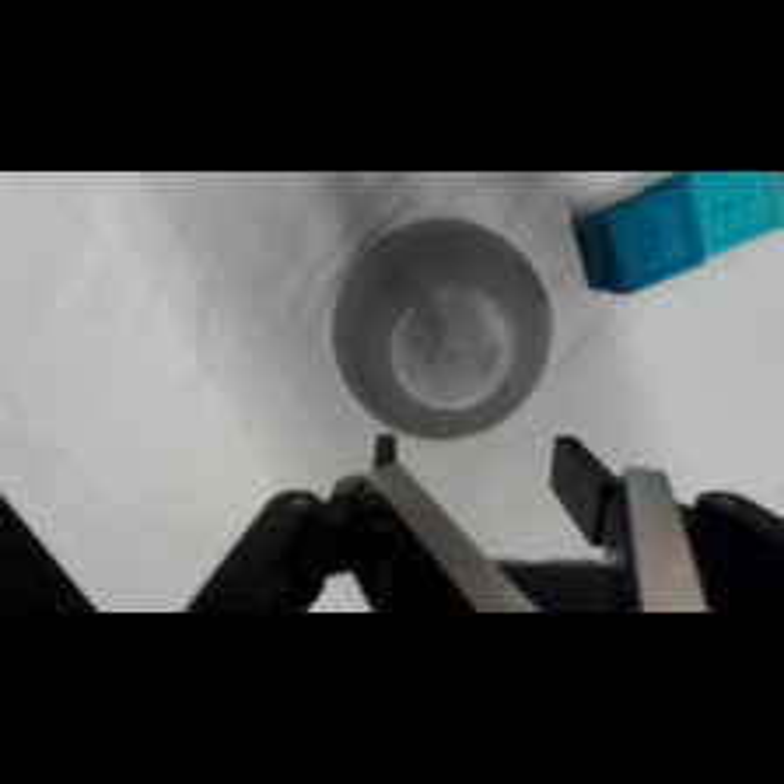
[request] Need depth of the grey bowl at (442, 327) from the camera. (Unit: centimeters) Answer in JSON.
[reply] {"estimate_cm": 28.3}
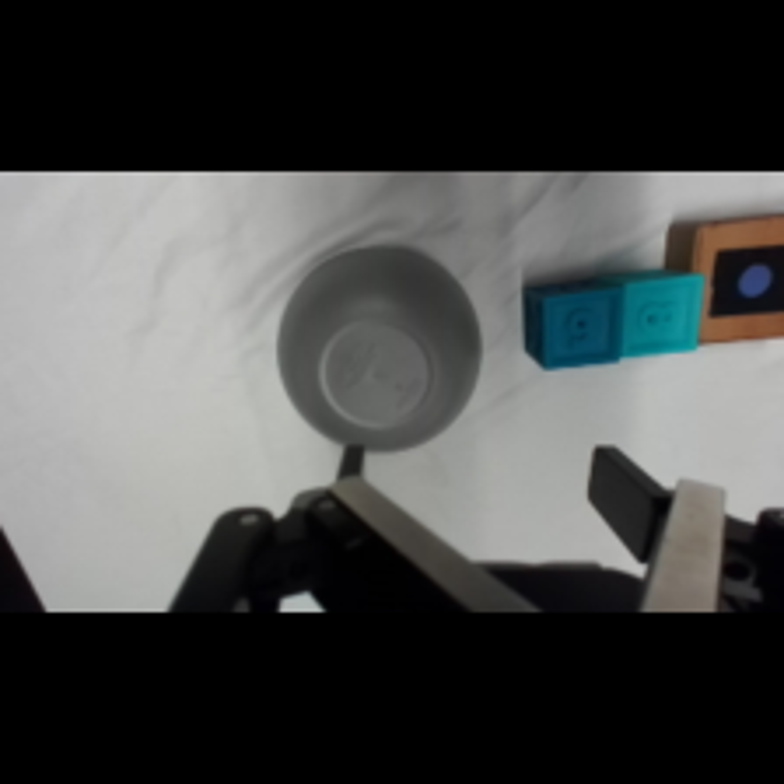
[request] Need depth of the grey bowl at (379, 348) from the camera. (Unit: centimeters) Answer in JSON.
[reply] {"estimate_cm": 30.3}
